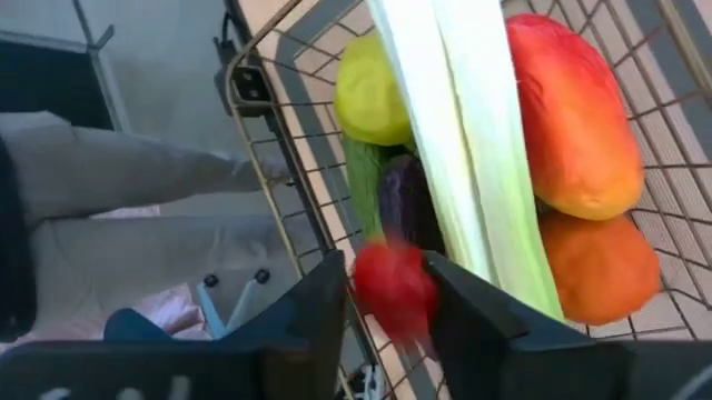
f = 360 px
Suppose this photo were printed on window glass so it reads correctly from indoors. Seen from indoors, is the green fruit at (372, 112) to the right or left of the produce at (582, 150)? left
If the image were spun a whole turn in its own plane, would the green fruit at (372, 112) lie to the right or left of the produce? left
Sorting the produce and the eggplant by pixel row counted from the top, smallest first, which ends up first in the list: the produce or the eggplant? the produce
